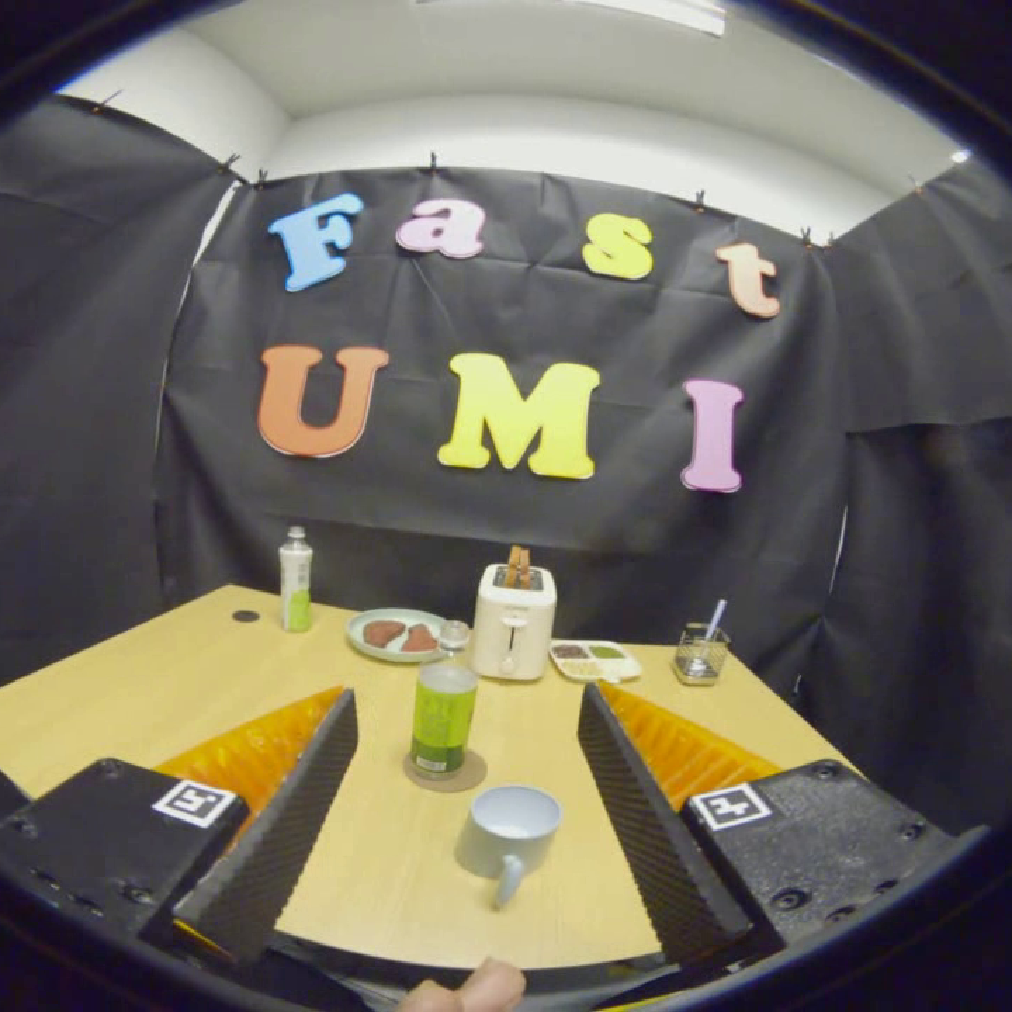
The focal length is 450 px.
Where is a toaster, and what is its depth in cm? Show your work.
Position in the image: (513, 620)
Endpoints: (476, 609), (554, 619)
Apparent size = sqrt((554 - 476)^2 + (619 - 609)^2) = 79 px
Real size ≈ 12.2 cm
Depth = focal length * real size / apparent size = 450 * 12.2 / 79 = 69.5 cm
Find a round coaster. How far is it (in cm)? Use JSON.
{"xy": [447, 772], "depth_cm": 41.4}
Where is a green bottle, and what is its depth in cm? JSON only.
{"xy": [443, 716], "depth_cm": 40.8}
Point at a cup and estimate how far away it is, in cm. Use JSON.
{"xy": [509, 831], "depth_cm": 24.5}
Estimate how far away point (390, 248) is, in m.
0.96
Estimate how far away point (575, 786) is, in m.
0.41
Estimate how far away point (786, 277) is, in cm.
90.7
